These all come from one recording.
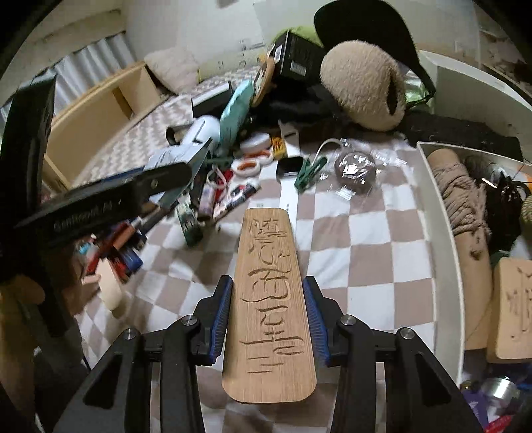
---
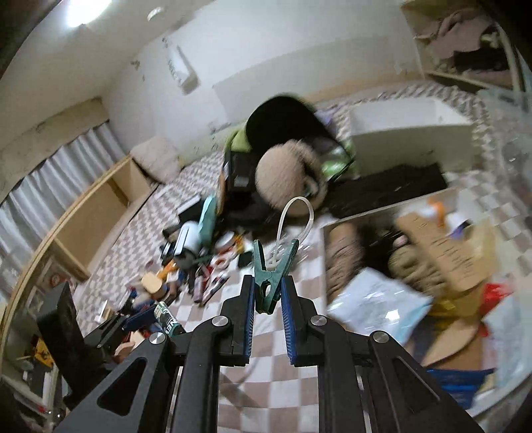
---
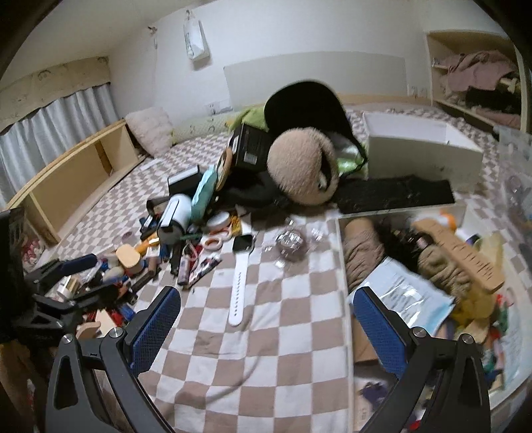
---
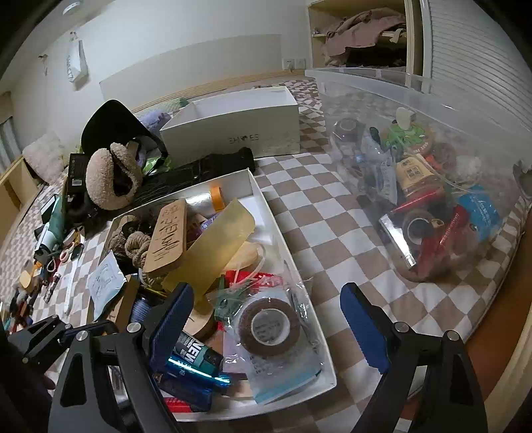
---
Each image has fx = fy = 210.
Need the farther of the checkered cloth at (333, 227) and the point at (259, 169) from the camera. point at (259, 169)
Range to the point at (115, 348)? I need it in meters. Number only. 0.05
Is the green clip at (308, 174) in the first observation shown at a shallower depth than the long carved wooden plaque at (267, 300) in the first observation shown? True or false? false
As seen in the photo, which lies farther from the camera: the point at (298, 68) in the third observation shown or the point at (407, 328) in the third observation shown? point at (298, 68) in the third observation shown
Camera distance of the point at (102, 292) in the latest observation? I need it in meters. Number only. 0.17
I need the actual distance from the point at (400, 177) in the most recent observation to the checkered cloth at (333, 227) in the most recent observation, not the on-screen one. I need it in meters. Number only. 0.12
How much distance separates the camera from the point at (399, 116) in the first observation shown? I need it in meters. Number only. 0.24
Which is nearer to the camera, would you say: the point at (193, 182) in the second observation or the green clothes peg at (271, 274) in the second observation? green clothes peg at (271, 274) in the second observation
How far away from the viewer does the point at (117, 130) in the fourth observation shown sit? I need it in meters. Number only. 0.34
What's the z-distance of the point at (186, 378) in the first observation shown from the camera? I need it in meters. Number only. 0.05
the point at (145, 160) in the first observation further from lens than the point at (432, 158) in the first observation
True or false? true
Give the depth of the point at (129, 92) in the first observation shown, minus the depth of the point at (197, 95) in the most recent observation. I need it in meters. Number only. -0.24
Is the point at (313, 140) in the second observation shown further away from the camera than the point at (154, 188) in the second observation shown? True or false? false
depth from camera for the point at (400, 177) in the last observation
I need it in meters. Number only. 0.19
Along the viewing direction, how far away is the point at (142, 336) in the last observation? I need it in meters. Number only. 0.06
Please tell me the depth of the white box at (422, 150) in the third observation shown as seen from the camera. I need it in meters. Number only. 0.32
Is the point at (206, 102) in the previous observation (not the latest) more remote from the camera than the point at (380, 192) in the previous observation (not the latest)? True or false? true
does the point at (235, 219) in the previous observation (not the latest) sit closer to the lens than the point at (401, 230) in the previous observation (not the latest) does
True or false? false
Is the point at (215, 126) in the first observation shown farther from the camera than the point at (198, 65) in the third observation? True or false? false
